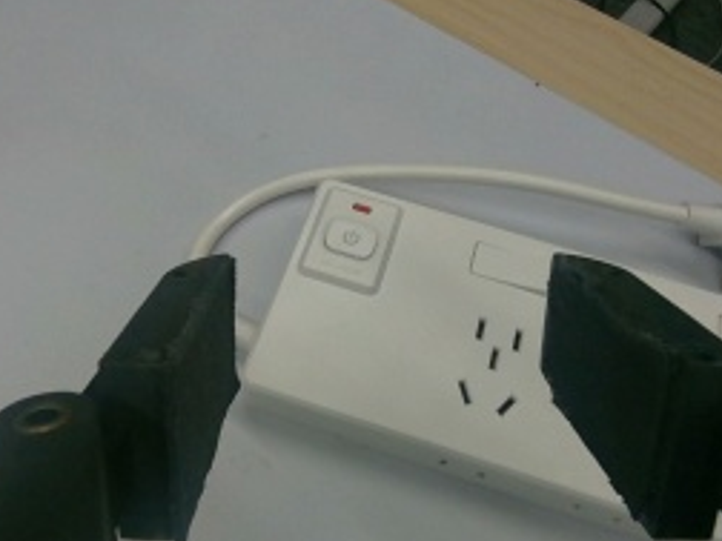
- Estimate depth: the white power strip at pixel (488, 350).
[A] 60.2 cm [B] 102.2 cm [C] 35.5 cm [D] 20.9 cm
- [D]
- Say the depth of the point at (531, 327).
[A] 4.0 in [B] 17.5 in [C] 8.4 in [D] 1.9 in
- [C]
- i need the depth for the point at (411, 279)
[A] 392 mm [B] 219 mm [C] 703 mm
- [B]
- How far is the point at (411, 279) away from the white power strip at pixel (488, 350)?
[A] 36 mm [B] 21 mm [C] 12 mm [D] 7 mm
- [A]
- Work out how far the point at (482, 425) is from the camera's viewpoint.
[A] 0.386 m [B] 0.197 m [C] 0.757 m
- [B]
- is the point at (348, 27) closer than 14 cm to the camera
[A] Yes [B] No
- [B]
